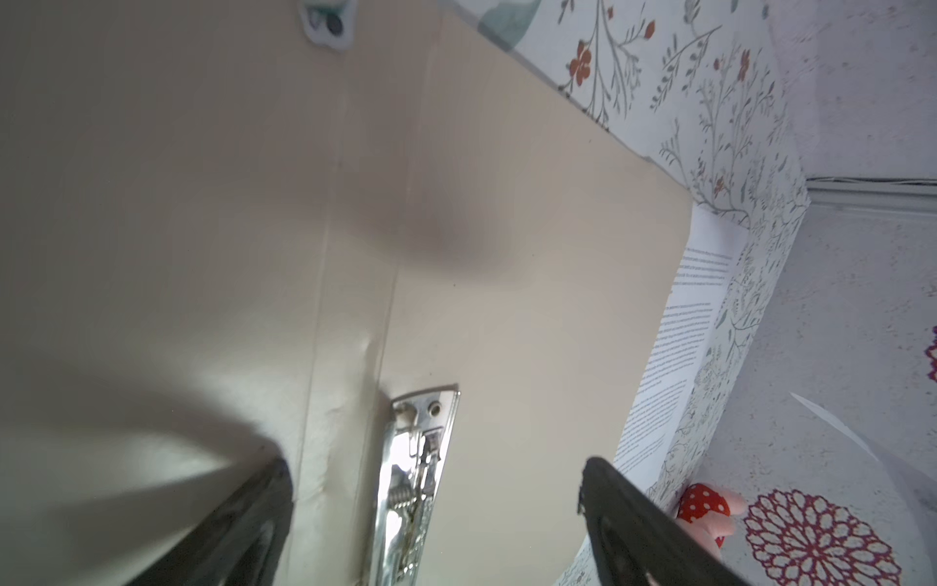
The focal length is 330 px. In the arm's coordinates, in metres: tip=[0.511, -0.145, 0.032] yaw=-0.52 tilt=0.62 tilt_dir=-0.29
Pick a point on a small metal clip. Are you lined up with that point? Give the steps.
Small metal clip: at (417, 434)
Going straight down, the gripper lands at: (396, 426)
Offset right in the image ≈ 0.008 m
Offset up in the image ≈ -0.007 m
Image right, in the arm's axes = (cos(yaw), sin(yaw)) = (cos(-0.52), sin(-0.52)) = (0.868, -0.497)
Image up, in the arm's axes = (-sin(yaw), cos(yaw)) = (0.497, 0.868)
Move = offset right * image right + offset up * image up = 0.008 * (0.868, -0.497) + (-0.007) * (0.497, 0.868) = (0.003, -0.010) m
Goal = tip + move = (0.511, -0.145) + (0.003, -0.010) = (0.514, -0.155) m
Distance to move = sqrt(0.003^2 + (-0.010)^2) = 0.010 m
Lined up (within 0.02 m)? 0.010 < 0.02, so yes
